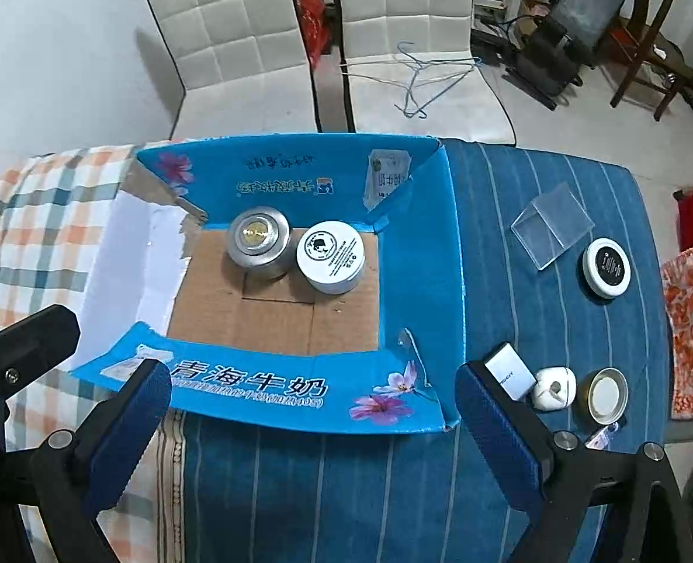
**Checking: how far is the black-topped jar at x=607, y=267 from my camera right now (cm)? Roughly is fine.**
36 centimeters

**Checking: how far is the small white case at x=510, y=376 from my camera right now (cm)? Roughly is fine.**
33 centimeters

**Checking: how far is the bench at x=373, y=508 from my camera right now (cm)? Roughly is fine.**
32 centimeters

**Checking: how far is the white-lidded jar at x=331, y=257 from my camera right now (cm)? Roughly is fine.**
36 centimeters

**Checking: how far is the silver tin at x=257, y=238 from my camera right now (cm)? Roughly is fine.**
36 centimeters

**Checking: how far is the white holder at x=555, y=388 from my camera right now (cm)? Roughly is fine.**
33 centimeters

